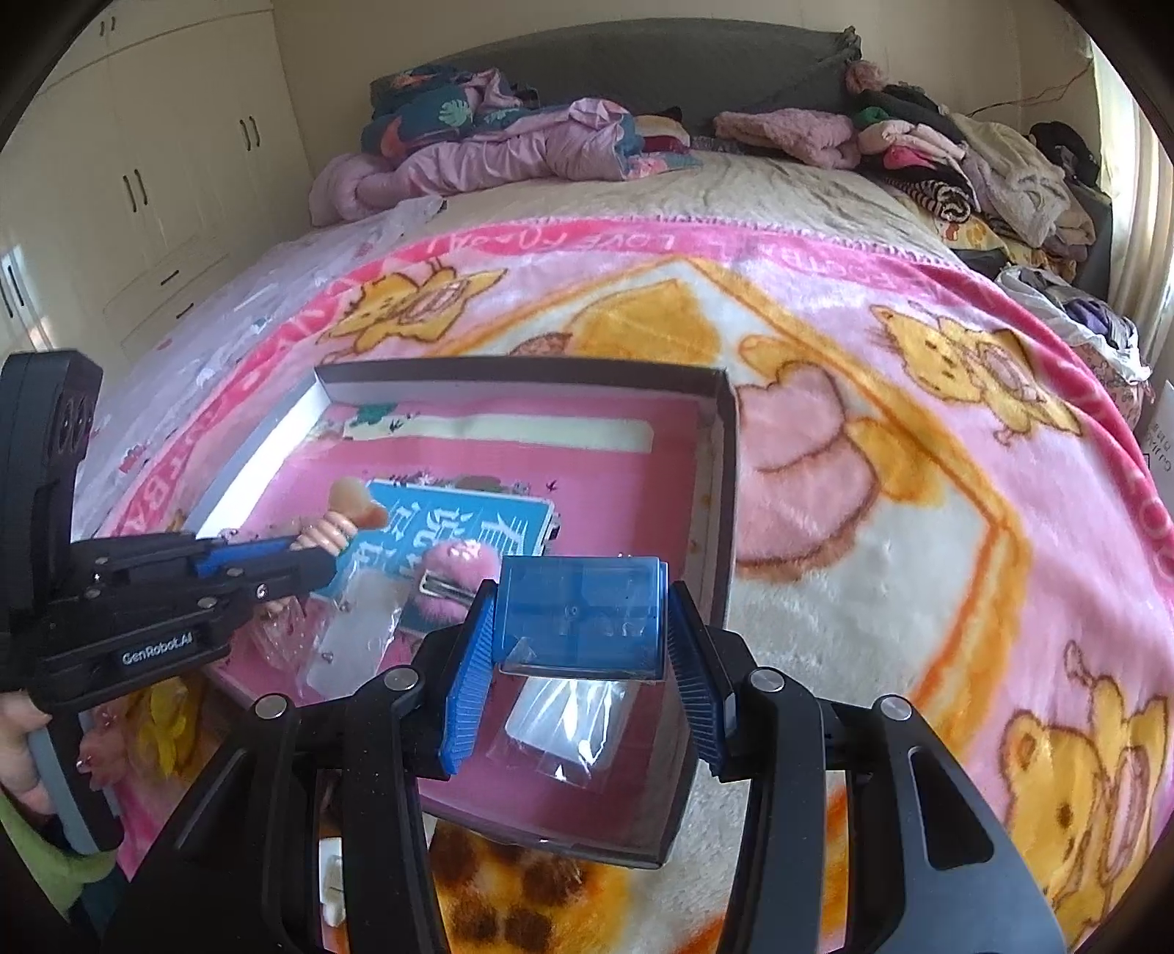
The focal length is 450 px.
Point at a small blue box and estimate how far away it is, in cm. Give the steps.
Pixel: (572, 617)
Edge pixels: (495, 614), (664, 619)
Size in pixels = √((664 - 495)² + (619 - 614)²) = 169 px
Actual size ≈ 4.1 cm
Distance = focal length × actual size / size in pixels = 450 × 4.1 / 169 = 10.9 cm
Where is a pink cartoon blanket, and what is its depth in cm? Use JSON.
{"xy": [955, 534], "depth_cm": 17.7}
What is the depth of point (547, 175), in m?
1.025
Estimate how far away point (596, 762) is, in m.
0.137
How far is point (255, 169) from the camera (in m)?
1.526
